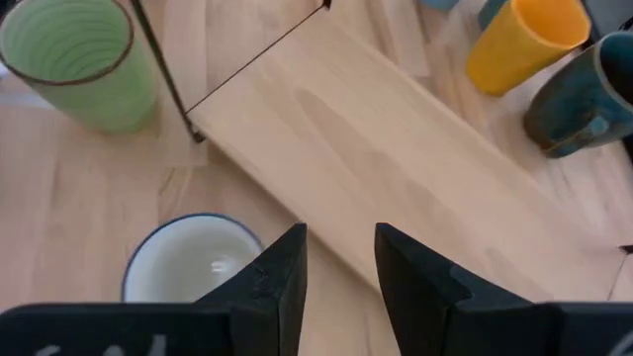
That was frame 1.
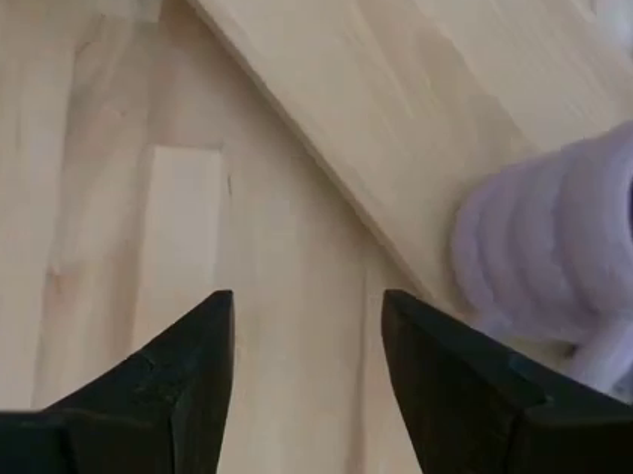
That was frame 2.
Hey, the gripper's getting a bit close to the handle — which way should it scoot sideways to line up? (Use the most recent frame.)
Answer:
right
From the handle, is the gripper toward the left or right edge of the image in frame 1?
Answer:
left
